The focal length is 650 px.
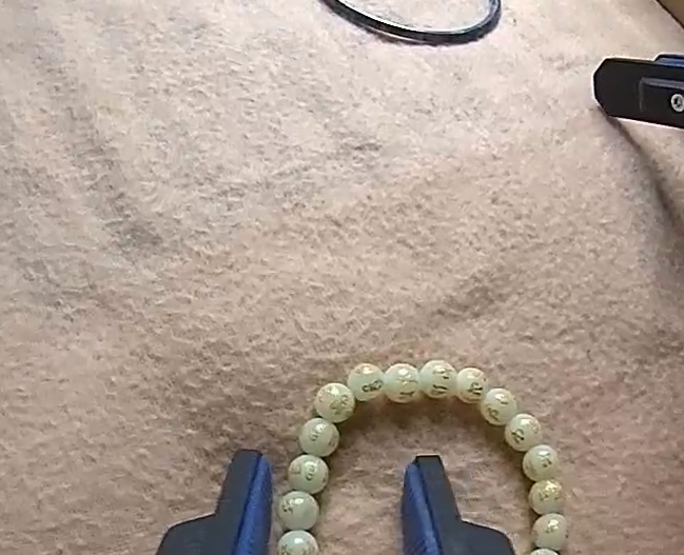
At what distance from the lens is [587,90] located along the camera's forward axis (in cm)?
19.8

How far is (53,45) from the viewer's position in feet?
0.55

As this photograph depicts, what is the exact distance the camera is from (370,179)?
16.0 cm

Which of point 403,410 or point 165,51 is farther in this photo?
point 165,51

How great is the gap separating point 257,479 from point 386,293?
0.05m

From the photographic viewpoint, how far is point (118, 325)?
128 millimetres

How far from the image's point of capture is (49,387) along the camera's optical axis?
0.389 feet

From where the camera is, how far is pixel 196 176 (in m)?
0.15

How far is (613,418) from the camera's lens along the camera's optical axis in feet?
0.46

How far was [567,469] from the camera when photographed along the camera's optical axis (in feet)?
0.43

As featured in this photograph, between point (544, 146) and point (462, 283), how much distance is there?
0.06 metres

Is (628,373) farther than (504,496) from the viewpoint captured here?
Yes

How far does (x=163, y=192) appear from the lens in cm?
14.7

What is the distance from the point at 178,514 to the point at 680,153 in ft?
0.61

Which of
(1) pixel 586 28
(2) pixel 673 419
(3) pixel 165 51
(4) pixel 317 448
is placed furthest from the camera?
(1) pixel 586 28

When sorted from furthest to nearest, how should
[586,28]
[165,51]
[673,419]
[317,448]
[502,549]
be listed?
[586,28], [165,51], [673,419], [317,448], [502,549]

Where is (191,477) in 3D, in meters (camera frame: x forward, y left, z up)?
(0.116, 0.028, -0.037)

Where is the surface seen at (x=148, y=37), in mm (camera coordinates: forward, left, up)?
(173, 56, 70)

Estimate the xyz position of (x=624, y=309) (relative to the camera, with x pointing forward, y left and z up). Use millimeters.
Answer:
(155, -72, -7)

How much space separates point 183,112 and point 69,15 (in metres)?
0.06

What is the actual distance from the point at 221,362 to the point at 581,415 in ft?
0.26

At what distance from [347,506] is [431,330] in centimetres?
4.4

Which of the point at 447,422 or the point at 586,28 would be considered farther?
the point at 586,28
